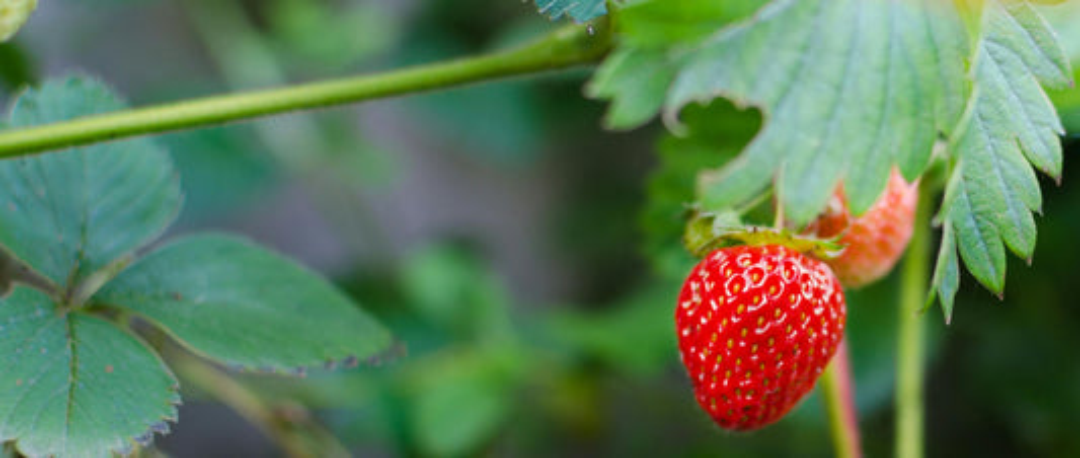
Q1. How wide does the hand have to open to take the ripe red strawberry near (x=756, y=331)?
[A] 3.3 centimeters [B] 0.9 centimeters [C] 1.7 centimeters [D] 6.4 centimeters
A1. A

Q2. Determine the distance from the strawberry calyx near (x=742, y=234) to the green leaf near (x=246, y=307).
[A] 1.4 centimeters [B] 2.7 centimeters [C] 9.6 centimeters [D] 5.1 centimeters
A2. C

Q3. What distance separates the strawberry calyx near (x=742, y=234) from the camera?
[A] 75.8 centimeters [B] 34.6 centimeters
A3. B

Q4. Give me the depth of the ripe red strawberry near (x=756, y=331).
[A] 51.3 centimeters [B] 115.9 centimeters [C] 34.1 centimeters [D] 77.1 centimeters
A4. C

